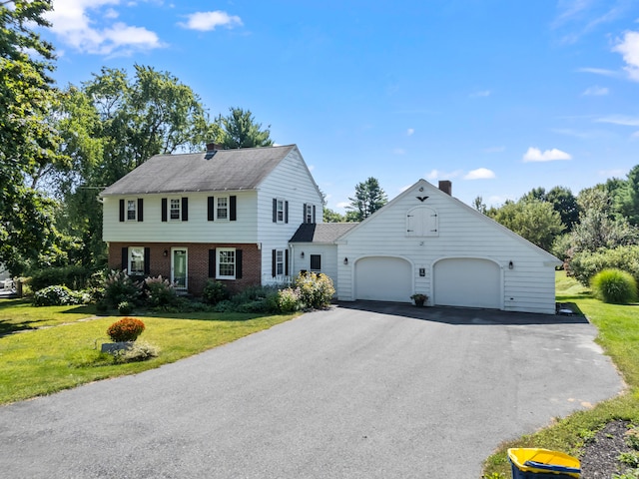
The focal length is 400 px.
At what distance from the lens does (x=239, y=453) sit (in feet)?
18.8

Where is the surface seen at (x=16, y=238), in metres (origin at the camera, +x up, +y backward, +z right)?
(0.06, -16.27, -12.18)

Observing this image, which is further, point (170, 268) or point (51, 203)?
point (170, 268)

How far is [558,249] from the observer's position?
3133 cm

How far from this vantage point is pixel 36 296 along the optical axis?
904 inches

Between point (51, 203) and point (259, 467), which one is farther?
point (51, 203)

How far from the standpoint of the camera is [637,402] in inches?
286

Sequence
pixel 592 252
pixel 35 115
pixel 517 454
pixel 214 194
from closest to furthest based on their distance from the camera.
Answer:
pixel 517 454 < pixel 35 115 < pixel 214 194 < pixel 592 252

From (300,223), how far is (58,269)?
15.9m

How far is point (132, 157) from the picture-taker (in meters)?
35.4

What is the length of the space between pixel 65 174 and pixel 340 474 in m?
34.4

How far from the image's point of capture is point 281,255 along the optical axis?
22.9m

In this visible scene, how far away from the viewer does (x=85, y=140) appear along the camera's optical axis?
96.6ft

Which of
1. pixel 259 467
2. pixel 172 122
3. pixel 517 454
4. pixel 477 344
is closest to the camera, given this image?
pixel 517 454

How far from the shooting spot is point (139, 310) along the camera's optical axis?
64.3 ft

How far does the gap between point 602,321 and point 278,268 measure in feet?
49.1

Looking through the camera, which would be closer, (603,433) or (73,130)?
(603,433)

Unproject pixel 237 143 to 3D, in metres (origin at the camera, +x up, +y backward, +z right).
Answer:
(10.37, -43.56, -8.87)

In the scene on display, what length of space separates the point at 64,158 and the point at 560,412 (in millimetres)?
18626

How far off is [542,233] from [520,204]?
4.77m

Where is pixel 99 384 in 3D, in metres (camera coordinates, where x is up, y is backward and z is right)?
(-3.11, -8.66, -4.71)

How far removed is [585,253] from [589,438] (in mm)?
23437

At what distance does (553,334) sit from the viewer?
13711 millimetres
